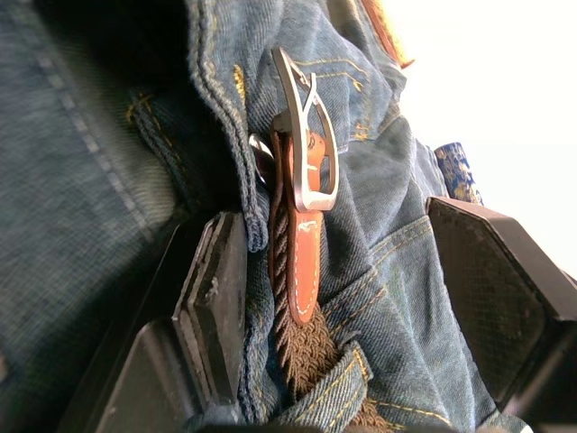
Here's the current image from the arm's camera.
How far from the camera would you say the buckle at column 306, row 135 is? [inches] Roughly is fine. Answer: 4 in
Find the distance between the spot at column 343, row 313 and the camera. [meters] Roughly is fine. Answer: 0.12 m
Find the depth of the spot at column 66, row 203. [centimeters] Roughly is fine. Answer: 7 cm
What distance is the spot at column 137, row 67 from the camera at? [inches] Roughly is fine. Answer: 3 in
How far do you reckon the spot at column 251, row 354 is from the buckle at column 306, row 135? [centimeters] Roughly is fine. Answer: 6 cm
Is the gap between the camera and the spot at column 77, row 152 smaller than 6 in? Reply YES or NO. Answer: YES
